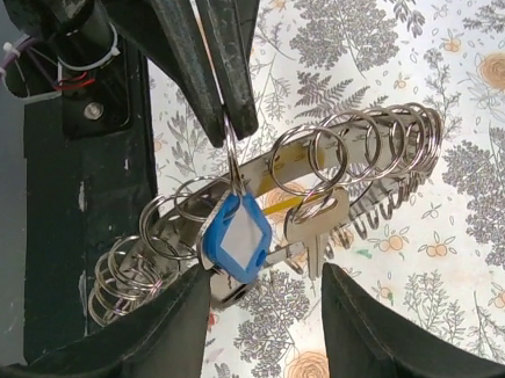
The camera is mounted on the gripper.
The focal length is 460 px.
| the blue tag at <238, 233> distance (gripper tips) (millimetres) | 20 |
